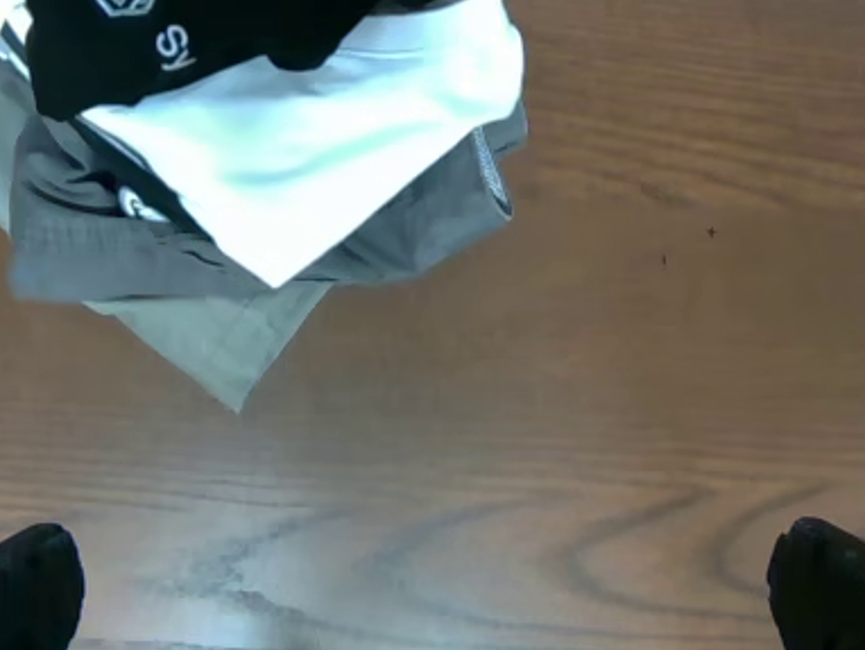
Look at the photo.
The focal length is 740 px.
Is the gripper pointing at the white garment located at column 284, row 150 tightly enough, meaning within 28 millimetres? No.
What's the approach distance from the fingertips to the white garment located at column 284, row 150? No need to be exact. Approximately 10 inches.
